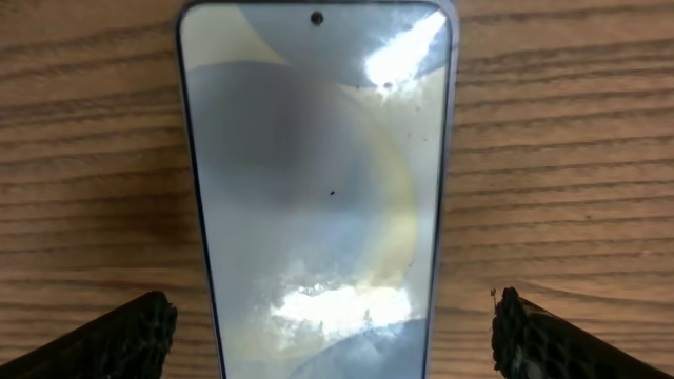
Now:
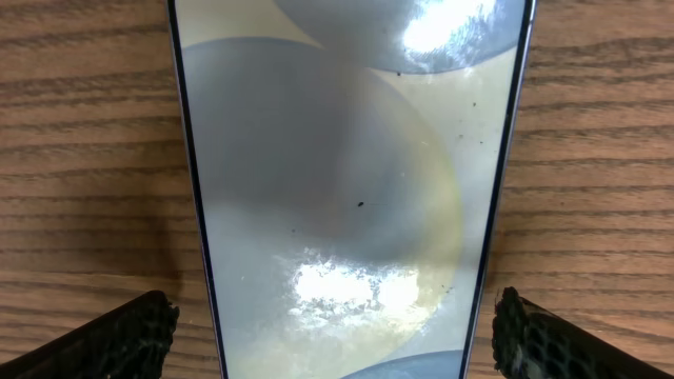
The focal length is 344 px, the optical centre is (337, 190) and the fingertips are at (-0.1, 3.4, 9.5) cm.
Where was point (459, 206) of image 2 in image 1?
[413, 193]
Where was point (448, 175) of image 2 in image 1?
[401, 166]
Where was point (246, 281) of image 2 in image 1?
[242, 267]
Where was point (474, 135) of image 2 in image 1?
[419, 133]
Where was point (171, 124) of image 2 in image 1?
[165, 134]
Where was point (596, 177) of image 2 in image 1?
[516, 161]
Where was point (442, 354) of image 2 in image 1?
[408, 323]
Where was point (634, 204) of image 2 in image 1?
[550, 182]
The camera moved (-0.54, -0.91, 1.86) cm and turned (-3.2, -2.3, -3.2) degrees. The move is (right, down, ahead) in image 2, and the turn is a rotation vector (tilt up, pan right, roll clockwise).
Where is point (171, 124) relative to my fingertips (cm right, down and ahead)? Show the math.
Match in image 1: (165, 134)
Lens distortion: small
Corrected for the turn = (165, 134) rotated by (3.2, 2.3, 3.2) degrees = (184, 106)
Disparity in y = 106 - 124 = -18 px
Pixels from centre = 106 - 190 = -84 px
Depth = (focal length * move down - pixels from centre * move ahead) / disparity = (344 * (-0.91) - (-84) * 1.86) / (-18) = (-313.04 - (-156.24)) / (-18) = -156.8 / (-18) = 8.7 cm
Right of the camera = (x - centre x) * depth / focal length = (171 - 337) * 8.7 / 344 = -4.2 cm
Down from the camera = (y - centre y) * depth / focal length = (124 - 190) * 8.7 / 344 = -1.7 cm
From the fingertips = (right, down, depth) - fingertips = (-4.2, -1.7, 8.7) - (-0.1, 3.4, 9.5) = (-4.1, -5.1, -0.8) cm
Is that point where the fingertips would close? no
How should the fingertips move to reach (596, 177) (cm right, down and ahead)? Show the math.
Match in image 1: (516, 161)
Lens distortion: small
Corrected for the turn = (516, 161) rotated by (3.2, 2.3, 3.2) degrees = (537, 151)
Disparity in x = 537 - 596 = -59 px
Pixels from centre = 537 - 337 = 200 px
Depth = (focal length * move right - pixels from centre * move ahead) / disparity = (344 * (-0.54) - 200 * 1.86) / (-59) = (-185.76 - 372) / (-59) = -557.76 / (-59) = 9.5 cm
Right of the camera = (x - centre x) * depth / focal length = (596 - 337) * 9.5 / 344 = 7.2 cm
Down from the camera = (y - centre y) * depth / focal length = (177 - 190) * 9.5 / 344 = -0.4 cm
From the fingertips = (right, down, depth) - fingertips = (7.2, -0.4, 9.5) - (-0.1, 3.4, 9.5) = (7.3, -3.8, 0.0) cm
Is that point where the fingertips would close? no
